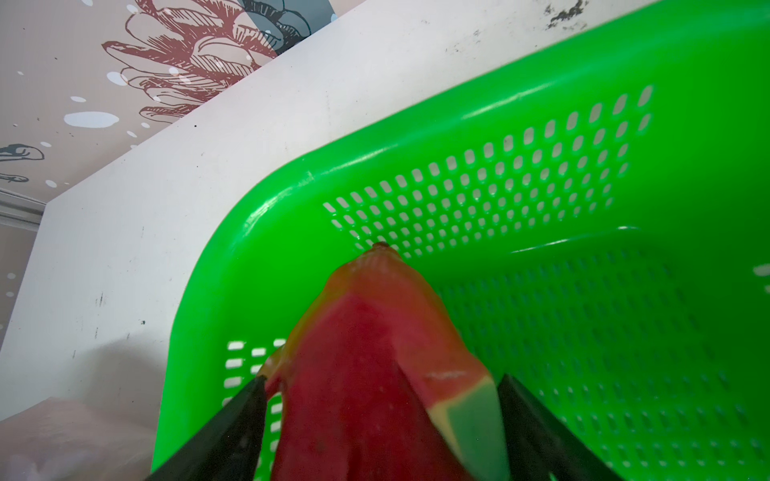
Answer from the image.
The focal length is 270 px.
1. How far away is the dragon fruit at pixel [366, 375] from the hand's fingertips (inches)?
0.9 inches
